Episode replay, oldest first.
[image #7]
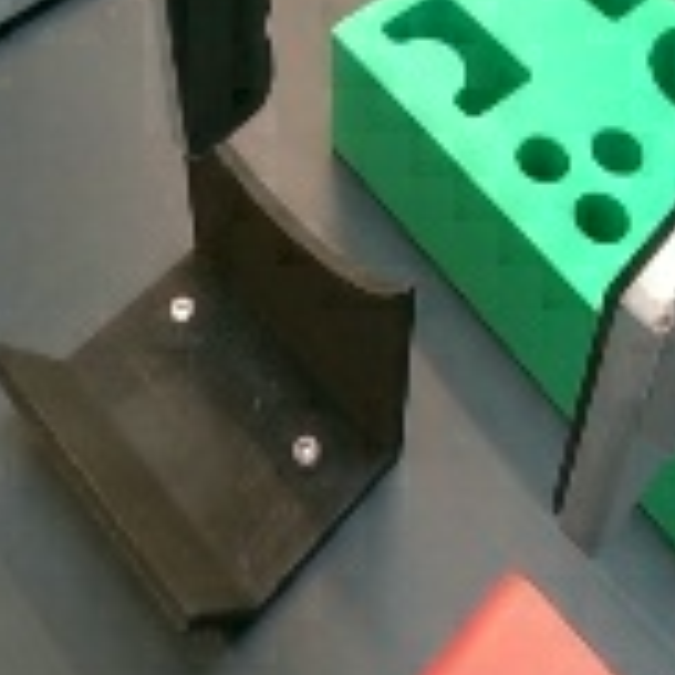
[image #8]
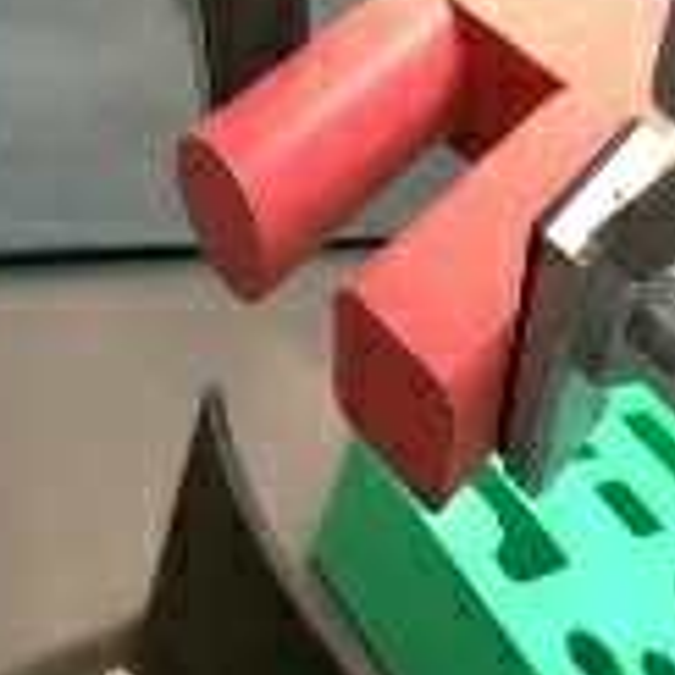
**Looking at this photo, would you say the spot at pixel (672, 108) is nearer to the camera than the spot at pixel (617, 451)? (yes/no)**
yes

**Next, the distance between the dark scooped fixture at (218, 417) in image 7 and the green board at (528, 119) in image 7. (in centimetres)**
15.8 cm

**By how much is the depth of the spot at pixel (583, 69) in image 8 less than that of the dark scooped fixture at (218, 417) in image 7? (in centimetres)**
19.5 cm

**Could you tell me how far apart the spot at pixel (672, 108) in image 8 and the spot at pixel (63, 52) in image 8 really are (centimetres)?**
37.7 cm

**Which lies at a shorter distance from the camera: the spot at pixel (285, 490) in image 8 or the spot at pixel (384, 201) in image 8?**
the spot at pixel (285, 490) in image 8

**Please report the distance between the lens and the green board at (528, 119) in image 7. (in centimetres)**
36.6 cm

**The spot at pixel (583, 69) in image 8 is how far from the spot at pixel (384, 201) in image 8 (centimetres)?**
46.1 cm

